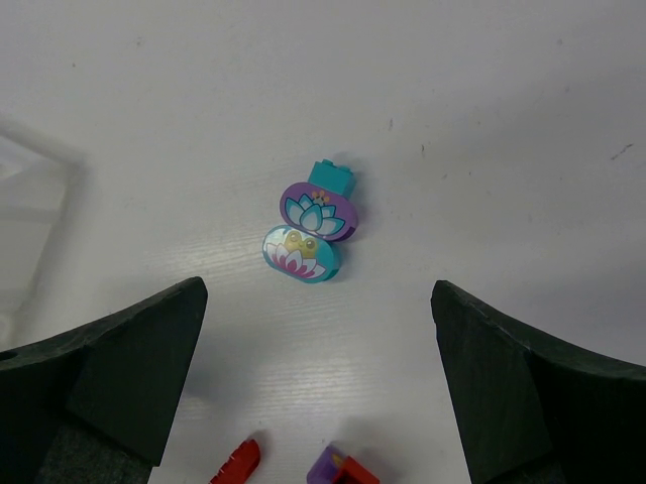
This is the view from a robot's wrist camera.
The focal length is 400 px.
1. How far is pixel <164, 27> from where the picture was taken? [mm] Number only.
397
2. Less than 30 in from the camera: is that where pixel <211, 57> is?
yes
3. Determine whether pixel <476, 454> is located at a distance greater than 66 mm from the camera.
yes
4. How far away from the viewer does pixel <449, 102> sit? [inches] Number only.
13.1
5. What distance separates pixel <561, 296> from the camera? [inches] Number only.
12.1
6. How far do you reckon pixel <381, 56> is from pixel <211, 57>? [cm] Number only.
16.5
